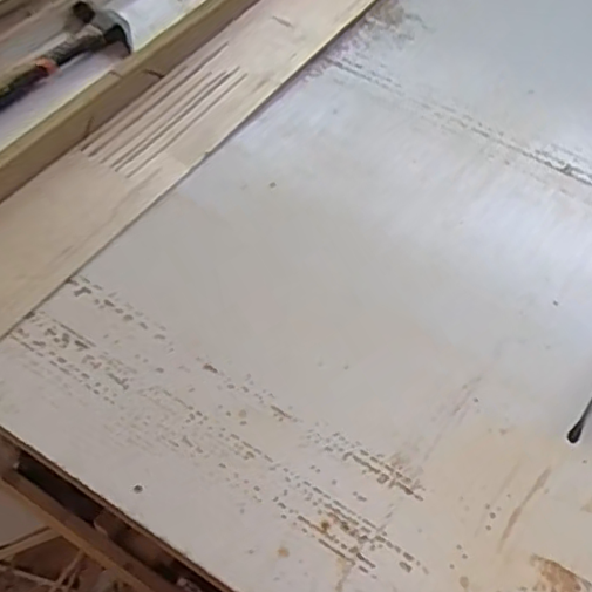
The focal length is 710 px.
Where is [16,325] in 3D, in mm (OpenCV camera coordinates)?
(-266, 32, 686)

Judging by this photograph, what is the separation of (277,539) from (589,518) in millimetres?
274

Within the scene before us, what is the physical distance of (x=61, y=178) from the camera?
2.646 ft

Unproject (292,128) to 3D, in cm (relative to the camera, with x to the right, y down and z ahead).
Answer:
(-0.4, -19.0, 89.3)

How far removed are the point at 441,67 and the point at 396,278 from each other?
37.7cm

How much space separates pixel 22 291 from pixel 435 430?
0.420 m

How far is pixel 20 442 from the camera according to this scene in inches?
24.25

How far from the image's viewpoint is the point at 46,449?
2.003 feet

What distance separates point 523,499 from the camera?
0.604 meters

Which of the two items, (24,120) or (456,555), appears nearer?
(456,555)

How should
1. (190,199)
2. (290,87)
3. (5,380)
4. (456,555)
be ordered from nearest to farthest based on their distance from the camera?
1. (456,555)
2. (5,380)
3. (190,199)
4. (290,87)

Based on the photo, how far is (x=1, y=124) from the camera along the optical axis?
32.22 inches

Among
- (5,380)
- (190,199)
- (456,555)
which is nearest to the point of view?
(456,555)

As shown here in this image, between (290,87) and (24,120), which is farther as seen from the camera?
(290,87)

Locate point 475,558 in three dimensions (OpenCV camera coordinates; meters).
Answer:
(0.151, 0.222, 0.568)

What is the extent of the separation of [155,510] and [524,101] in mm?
686

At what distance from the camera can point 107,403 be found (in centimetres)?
64.4

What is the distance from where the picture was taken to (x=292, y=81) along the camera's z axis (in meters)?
0.948

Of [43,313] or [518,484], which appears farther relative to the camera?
[43,313]

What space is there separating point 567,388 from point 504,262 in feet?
0.530

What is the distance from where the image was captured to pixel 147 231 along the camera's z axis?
0.776 m

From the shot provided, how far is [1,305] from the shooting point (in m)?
0.698

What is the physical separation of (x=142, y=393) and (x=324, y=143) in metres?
0.395
